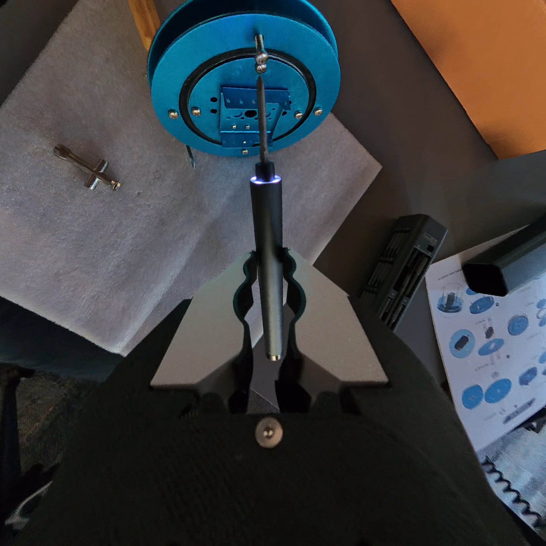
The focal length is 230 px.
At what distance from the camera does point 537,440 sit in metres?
1.543

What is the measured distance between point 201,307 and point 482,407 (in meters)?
0.439

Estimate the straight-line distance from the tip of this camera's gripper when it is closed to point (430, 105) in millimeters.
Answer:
268

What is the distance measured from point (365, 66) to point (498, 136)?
17.6 centimetres

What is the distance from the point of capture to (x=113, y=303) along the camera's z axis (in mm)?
209

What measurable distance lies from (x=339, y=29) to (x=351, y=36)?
1.3 centimetres

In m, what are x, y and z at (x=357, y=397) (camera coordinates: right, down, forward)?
(0.022, 0.033, 0.060)

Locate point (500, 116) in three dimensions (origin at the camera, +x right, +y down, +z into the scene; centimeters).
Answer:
(24.4, -16.8, 24.6)

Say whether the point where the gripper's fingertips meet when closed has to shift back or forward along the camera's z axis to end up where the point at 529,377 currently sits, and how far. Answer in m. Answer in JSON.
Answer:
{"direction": "forward", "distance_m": 0.189}

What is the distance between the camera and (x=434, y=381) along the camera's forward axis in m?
0.064

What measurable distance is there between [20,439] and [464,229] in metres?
1.473

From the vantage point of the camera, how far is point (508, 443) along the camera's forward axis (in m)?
1.492

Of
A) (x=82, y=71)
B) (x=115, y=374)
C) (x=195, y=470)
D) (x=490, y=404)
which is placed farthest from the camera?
(x=490, y=404)

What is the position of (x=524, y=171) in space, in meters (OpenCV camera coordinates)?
(0.327, -0.132, 0.298)

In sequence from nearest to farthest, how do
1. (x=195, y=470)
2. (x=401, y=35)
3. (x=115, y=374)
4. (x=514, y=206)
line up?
1. (x=195, y=470)
2. (x=115, y=374)
3. (x=401, y=35)
4. (x=514, y=206)

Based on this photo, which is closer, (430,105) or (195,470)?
(195,470)

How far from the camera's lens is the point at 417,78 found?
24.7 centimetres

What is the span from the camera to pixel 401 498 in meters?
0.041

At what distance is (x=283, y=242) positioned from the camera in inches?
9.33

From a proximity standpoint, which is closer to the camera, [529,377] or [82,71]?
[82,71]

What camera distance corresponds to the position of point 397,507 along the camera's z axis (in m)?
0.040

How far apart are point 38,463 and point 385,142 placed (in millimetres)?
1387

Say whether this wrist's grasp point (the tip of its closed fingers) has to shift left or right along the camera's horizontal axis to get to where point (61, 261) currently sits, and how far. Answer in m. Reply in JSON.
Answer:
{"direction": "left", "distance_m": 0.179}

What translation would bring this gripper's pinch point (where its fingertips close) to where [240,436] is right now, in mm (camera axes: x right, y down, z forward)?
(-5, 48, -104)

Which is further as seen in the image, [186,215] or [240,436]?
[186,215]

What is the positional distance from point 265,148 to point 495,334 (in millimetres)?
402

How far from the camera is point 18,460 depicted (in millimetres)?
732
